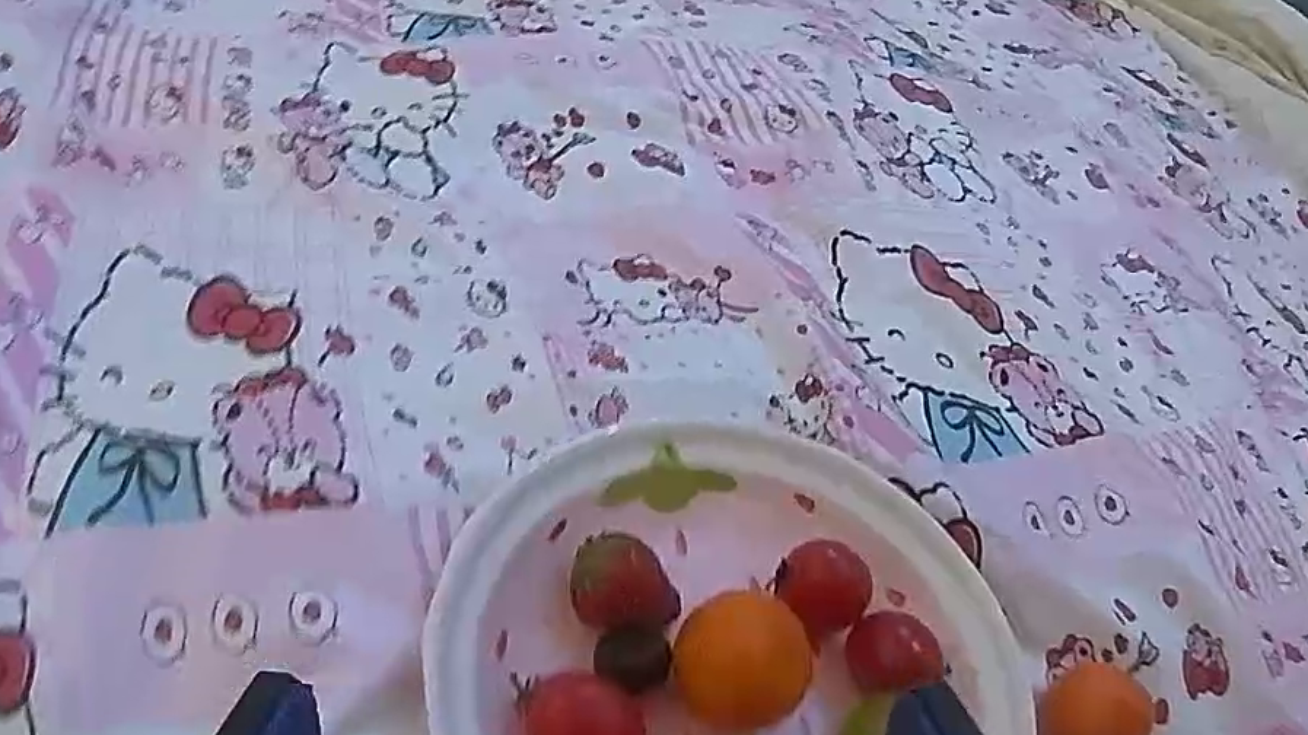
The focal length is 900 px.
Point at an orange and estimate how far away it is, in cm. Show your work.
Location: (744, 658)
Edge pixels: (705, 601), (778, 722)
Size in pixels = √((778 − 705)² + (722 − 601)²) = 141 px
Real size ≈ 4.3 cm
Distance from the camera = focal length × real size / size in pixels = 900 × 4.3 / 141 = 27.4 cm
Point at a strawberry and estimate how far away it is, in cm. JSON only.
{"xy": [620, 582], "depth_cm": 27.1}
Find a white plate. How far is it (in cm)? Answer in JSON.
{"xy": [996, 658], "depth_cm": 28.5}
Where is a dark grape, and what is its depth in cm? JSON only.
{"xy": [632, 658], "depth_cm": 26.3}
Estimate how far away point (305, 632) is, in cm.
24.4
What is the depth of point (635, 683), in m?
0.261
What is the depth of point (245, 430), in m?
0.272
